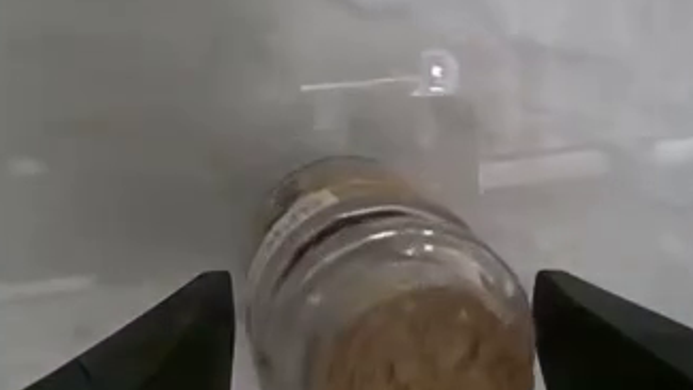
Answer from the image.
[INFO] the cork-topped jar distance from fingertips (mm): 20
